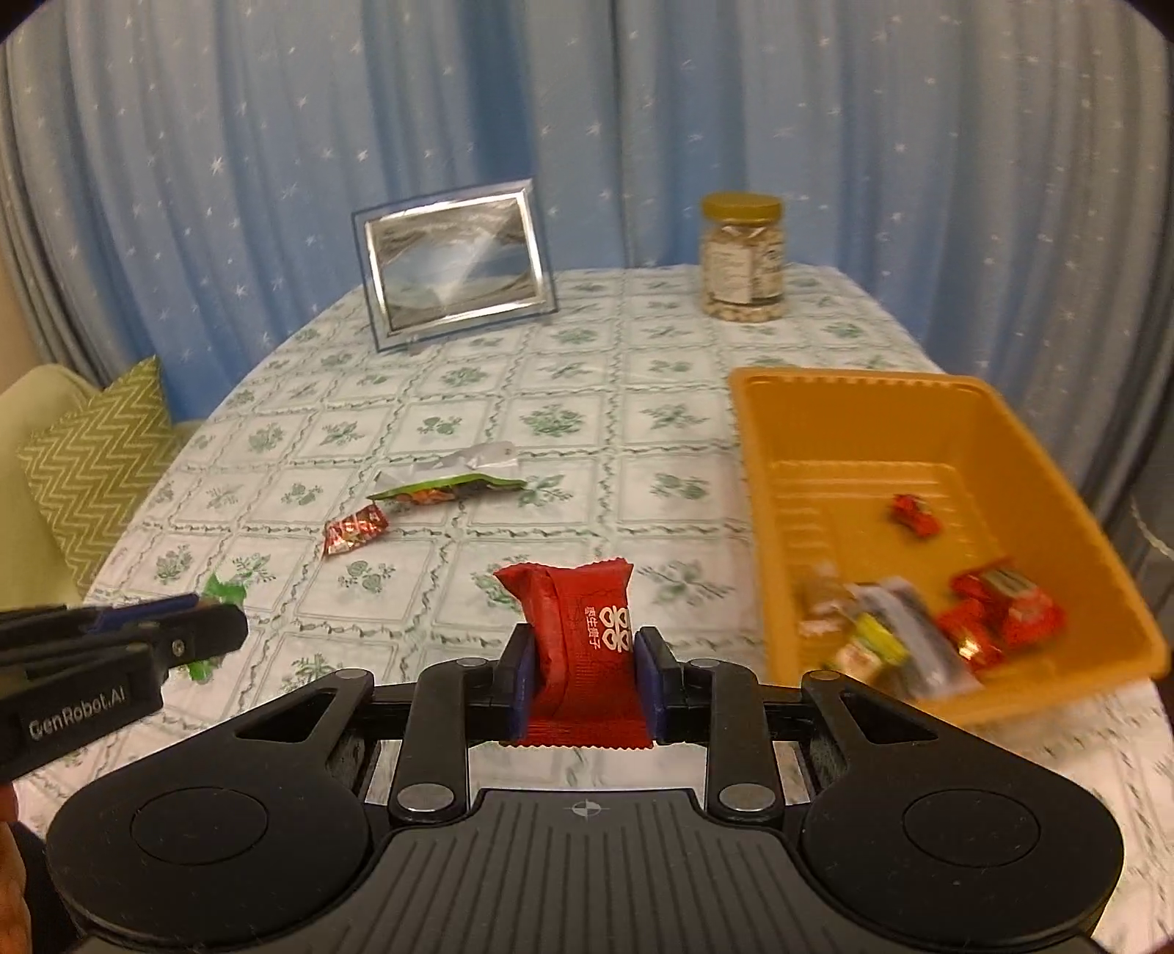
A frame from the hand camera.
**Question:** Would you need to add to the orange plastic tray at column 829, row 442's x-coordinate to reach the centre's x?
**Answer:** No.

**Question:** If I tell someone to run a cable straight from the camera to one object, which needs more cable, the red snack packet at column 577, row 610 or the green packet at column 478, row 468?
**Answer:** The green packet.

